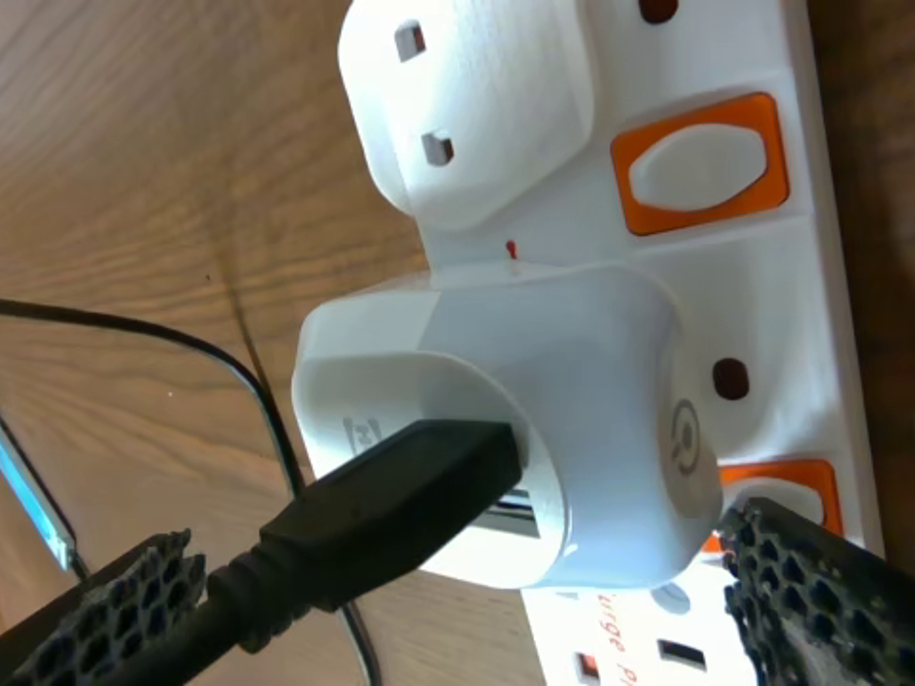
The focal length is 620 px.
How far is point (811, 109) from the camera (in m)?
0.087
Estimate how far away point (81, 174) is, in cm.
26.9
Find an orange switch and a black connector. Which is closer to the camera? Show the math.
Orange switch: pixel (694, 132), depth ≈ 8.6 cm
Black connector: pixel (380, 513), depth ≈ 6.2 cm
Comparison: 6.2 < 8.6
Answer: black connector
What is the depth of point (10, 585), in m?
0.811
